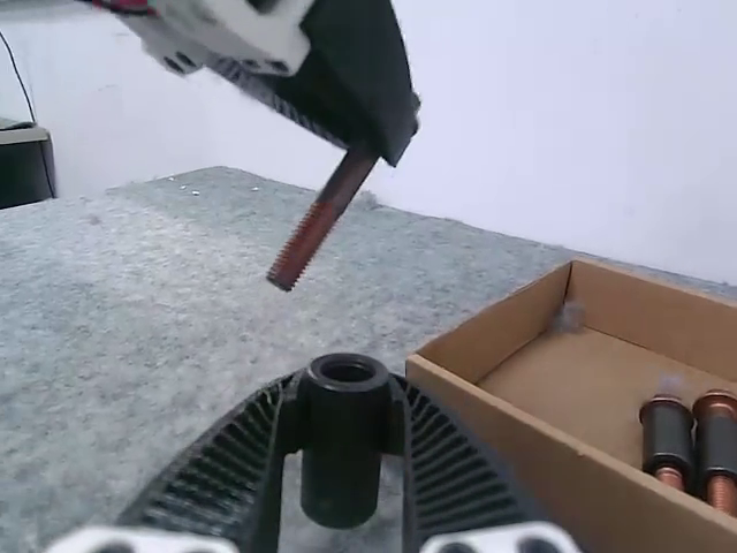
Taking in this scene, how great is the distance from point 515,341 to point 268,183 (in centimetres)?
46.8

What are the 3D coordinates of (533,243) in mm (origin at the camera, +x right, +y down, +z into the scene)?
(140, -31, 473)

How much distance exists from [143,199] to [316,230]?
20.01 inches

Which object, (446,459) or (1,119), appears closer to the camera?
(446,459)

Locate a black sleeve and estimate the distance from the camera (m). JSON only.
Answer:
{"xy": [341, 451], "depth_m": 0.114}

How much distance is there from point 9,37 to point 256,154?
2.460 feet

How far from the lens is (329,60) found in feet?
0.397

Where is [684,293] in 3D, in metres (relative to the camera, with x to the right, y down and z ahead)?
(0.161, 0.008, 0.275)

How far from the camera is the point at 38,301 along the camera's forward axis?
0.350 m

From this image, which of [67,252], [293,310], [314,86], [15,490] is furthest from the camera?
[67,252]

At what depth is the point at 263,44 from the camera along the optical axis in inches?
4.23

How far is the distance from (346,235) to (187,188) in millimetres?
277

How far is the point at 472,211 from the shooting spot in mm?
516

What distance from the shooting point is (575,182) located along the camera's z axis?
44.7 cm

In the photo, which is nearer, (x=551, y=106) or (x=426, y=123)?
(x=551, y=106)

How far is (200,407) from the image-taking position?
24.5 cm

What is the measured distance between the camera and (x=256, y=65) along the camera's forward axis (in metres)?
0.120

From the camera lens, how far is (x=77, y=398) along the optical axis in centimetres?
25.2
